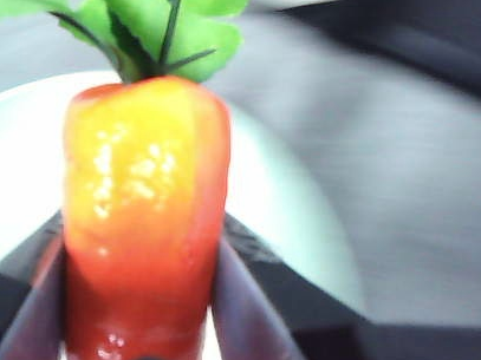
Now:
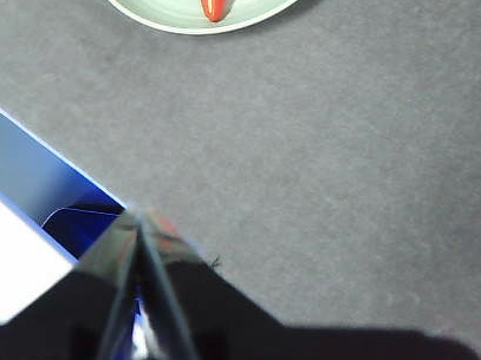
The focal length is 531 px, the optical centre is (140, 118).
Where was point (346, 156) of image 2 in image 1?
out of view
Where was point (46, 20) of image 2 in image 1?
out of view
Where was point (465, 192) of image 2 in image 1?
out of view
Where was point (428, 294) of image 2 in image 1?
out of view
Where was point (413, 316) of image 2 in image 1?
out of view
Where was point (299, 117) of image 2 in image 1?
out of view
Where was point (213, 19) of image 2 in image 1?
out of view
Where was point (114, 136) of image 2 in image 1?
out of view
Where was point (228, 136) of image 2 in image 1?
out of view
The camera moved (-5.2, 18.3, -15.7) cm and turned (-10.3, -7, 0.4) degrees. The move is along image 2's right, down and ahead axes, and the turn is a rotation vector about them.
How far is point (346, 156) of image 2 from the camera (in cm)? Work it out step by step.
In image 1: out of view, so can't triangulate
Depth by eye ~ 33.7 cm
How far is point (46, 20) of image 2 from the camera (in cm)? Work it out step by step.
In image 1: out of view, so can't triangulate
Depth by eye ~ 42.6 cm
